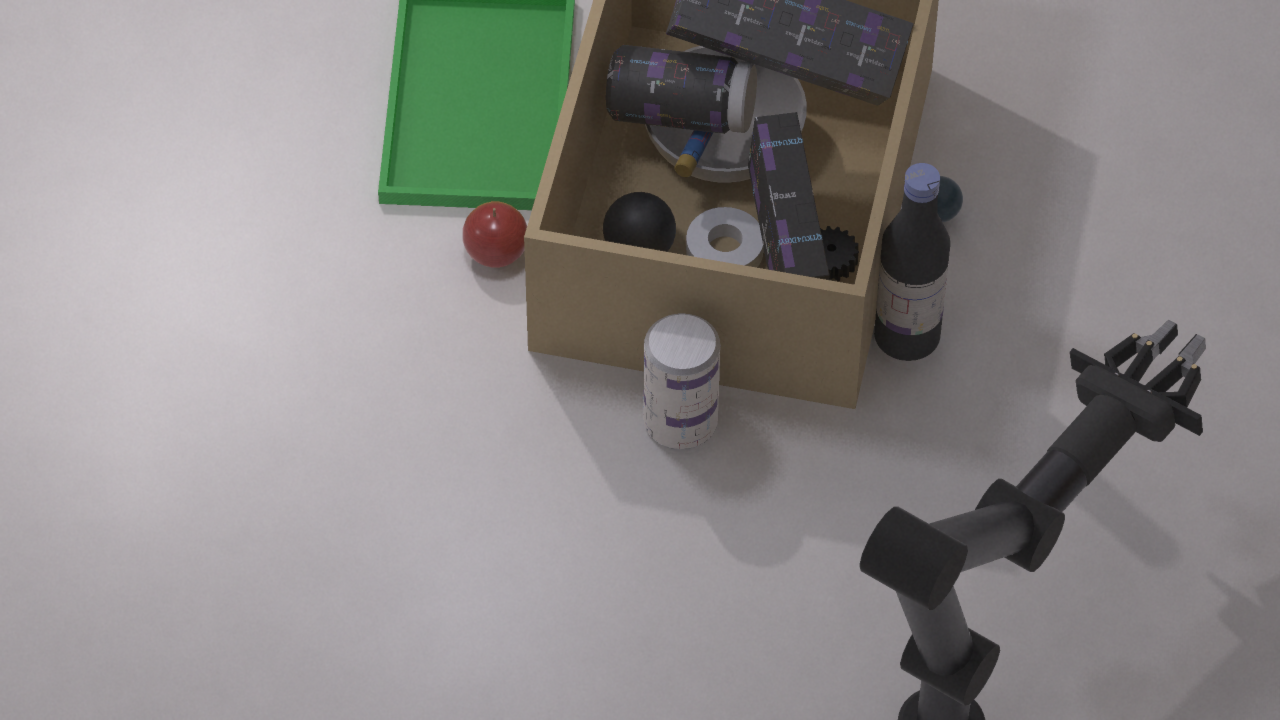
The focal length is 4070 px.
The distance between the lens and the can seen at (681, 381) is 3.5m.
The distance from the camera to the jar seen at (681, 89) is 3.7m.
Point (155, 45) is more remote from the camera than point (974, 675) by 0.6m.
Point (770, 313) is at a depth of 3.5m.
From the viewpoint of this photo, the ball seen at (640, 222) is 3.7m away.
